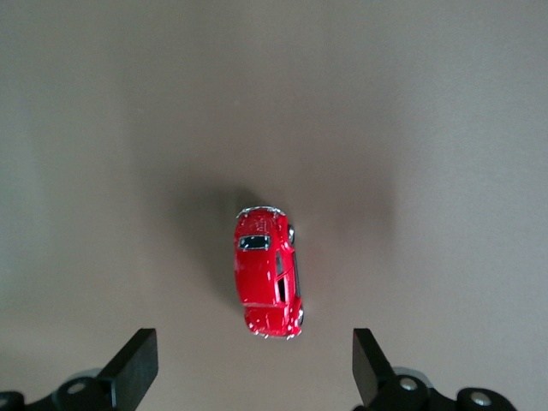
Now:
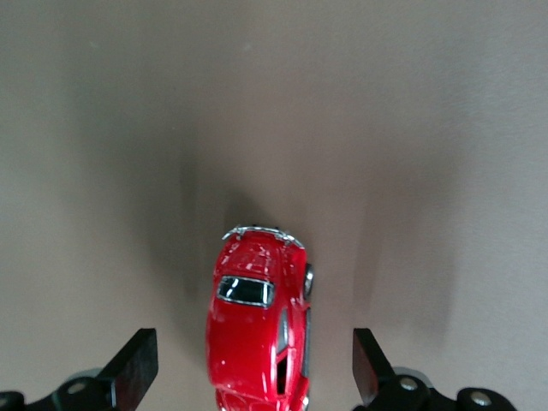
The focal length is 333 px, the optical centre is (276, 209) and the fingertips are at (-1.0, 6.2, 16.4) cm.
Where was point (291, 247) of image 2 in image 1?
[278, 215]
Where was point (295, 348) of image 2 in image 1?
[288, 274]
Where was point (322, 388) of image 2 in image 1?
[311, 304]
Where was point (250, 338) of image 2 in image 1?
[260, 268]
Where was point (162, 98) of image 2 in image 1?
[188, 139]
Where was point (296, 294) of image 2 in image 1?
[284, 241]
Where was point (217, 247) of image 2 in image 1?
[233, 223]
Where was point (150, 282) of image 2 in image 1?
[189, 255]
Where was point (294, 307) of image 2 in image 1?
[284, 249]
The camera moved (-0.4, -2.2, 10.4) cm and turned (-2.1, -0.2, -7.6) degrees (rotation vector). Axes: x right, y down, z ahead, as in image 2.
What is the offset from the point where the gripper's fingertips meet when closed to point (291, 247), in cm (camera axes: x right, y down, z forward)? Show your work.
Match in image 1: (278, 215)
Lens distortion: small
Without the rotation = (278, 215) rotated by (2.1, 0.2, 7.6) degrees = (279, 203)
Disparity in y = 203 − 247 = -44 px
Pixels from centre = 203 − 209 = -6 px
Depth = (focal length × move down − pixels from centre × move ahead) / disparity = (333 × (-2.2) − (-6) × 10.4) / (-44) = (-732.6 − (-62.4)) / (-44) = -670.2 / (-44) = 15.2 cm
Right of the camera = (x − centre x) × depth / focal length = (291 − 276) × 15.2 / 333 = 0.7 cm
Down from the camera = (y − centre y) × depth / focal length = (247 − 209) × 15.2 / 333 = 1.7 cm
Offset = (right, down, depth) − fingertips = (0.7, 1.7, 15.2) − (-1.0, 6.2, 16.4) = (1.7, -4.5, -1.2) cm
Between the fingers? no
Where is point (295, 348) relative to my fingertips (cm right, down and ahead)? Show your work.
Match in image 1: (288, 274)
Lens distortion: small
Without the rotation = (288, 274) rotated by (2.1, 0.2, 7.6) degrees = (281, 263)
Disparity in y = 263 − 348 = -85 px
Pixels from centre = 263 − 209 = 54 px
Depth = (focal length × move down − pixels from centre × move ahead) / disparity = (333 × (-2.2) − 54 × 10.4) / (-85) = (-732.6 − 561.6) / (-85) = -1294.2 / (-85) = 15.2 cm
Right of the camera = (x − centre x) × depth / focal length = (295 − 276) × 15.2 / 333 = 0.9 cm
Down from the camera = (y − centre y) × depth / focal length = (348 − 209) × 15.2 / 333 = 6.3 cm
Offset = (right, down, depth) − fingertips = (0.9, 6.3, 15.2) − (-1.0, 6.2, 16.4) = (1.9, 0.1, -1.2) cm
Between the fingers? yes
